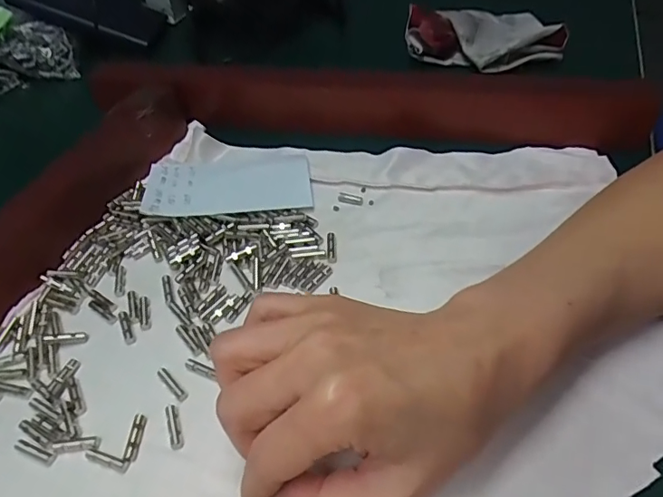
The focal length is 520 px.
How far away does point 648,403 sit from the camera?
22.8 cm

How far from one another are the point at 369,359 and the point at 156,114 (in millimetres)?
256

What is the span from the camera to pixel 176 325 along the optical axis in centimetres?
27.7

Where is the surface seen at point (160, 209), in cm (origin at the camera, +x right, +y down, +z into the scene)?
(-10.5, -2.4, 32.0)

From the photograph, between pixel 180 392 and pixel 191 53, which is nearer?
pixel 180 392

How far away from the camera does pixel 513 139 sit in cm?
35.7

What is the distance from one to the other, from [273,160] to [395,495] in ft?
0.789

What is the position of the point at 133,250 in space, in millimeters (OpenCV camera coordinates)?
(-120, 1, 316)

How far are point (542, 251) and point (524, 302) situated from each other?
33 mm

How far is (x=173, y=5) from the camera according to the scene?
511 millimetres

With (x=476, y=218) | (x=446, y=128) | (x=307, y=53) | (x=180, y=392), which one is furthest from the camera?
(x=307, y=53)

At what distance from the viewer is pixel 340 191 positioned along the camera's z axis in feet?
1.102

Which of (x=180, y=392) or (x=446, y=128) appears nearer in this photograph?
(x=180, y=392)

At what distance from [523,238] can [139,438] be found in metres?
0.225

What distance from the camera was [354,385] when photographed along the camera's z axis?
16.9cm

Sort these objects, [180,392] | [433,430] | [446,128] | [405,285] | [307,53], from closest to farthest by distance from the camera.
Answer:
[433,430] < [180,392] < [405,285] < [446,128] < [307,53]

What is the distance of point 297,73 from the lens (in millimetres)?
364

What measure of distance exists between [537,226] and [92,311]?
0.256 meters

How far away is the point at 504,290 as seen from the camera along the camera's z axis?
0.223 m

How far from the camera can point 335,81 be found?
361mm

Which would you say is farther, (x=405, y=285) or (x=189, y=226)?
(x=189, y=226)

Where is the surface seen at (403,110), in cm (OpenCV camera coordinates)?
(5.0, -9.6, 36.0)

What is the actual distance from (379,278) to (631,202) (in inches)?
5.06
